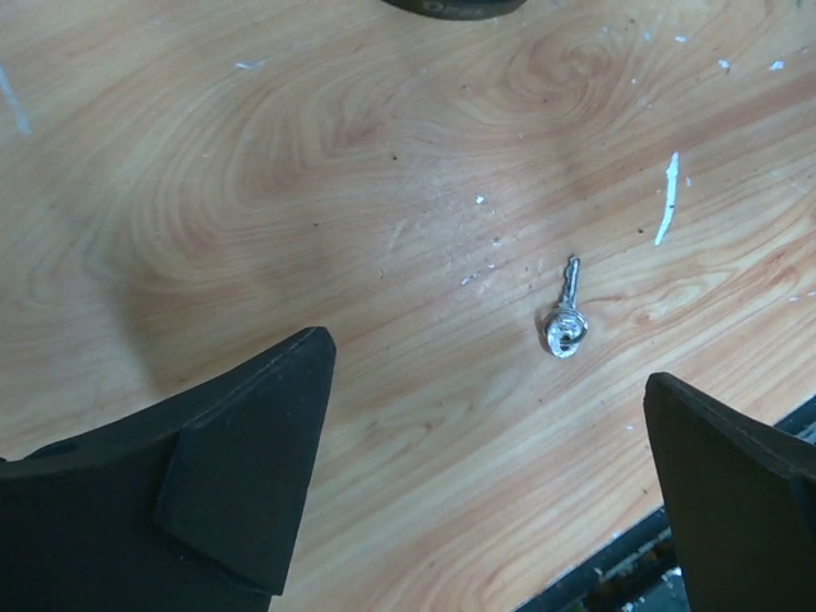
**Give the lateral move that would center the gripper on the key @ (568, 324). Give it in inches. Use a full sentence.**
The left/right gap between the gripper fingers and the key @ (568, 324) measures 1.1 inches right.

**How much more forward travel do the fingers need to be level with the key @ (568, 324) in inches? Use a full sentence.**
The key @ (568, 324) lies ahead of the gripper tips, along the gripper axis, by 1.5 inches.

